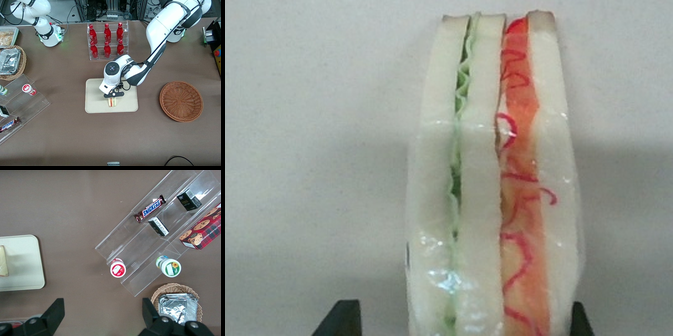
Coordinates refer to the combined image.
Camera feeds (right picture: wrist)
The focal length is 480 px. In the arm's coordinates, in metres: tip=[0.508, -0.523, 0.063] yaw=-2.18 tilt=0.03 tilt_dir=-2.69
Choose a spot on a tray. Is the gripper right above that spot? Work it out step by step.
Tray: at (245, 108)
Where the gripper would land: (462, 319)
Gap right in the picture ≈ -0.092 m
Gap up in the picture ≈ 0.069 m
Picture right, in the arm's axes = (cos(yaw), sin(yaw)) = (cos(-2.18), sin(-2.18)) = (-0.572, -0.820)
Picture up, in the arm's axes = (-sin(yaw), cos(yaw)) = (0.820, -0.572)
Move = gap right × picture right + gap up × picture up = -0.092 × (-0.572, -0.820) + 0.069 × (0.820, -0.572) = (0.109, 0.036) m
New position = tip + move = (0.508, -0.523) + (0.109, 0.036) = (0.617, -0.487) m
Distance to move = √(0.109² + 0.036²) = 0.115 m
Lined up (within 0.02 m)? 0.115 ≥ 0.02, so no
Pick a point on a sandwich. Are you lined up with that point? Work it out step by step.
Sandwich: at (492, 210)
Where the gripper would land: (462, 319)
Gap right in the picture ≈ 0.011 m
Gap up in the picture ≈ 0.044 m
Picture right, in the arm's axes = (cos(yaw), sin(yaw)) = (cos(-2.18), sin(-2.18)) = (-0.572, -0.820)
Picture up, in the arm's axes = (-sin(yaw), cos(yaw)) = (0.820, -0.572)
Move = gap right × picture right + gap up × picture up = 0.011 × (-0.572, -0.820) + 0.044 × (0.820, -0.572) = (0.030, -0.034) m
New position = tip + move = (0.508, -0.523) + (0.030, -0.034) = (0.538, -0.557) m
Distance to move = √(0.030² + (-0.034)²) = 0.045 m
Lined up (within 0.02 m)? 0.045 ≥ 0.02, so no
